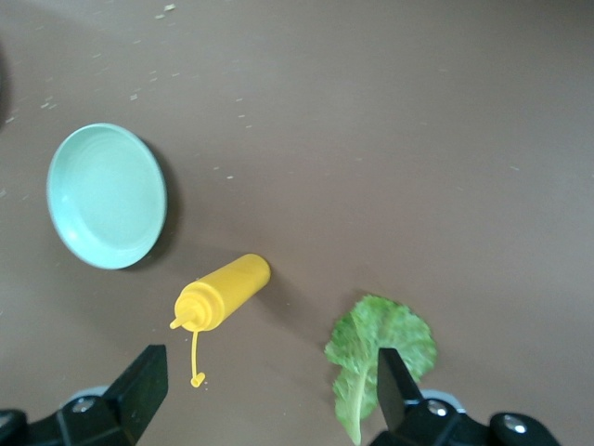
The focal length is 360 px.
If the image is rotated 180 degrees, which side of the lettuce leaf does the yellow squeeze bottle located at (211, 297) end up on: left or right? right
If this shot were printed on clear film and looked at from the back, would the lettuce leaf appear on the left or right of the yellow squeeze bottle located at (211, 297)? left
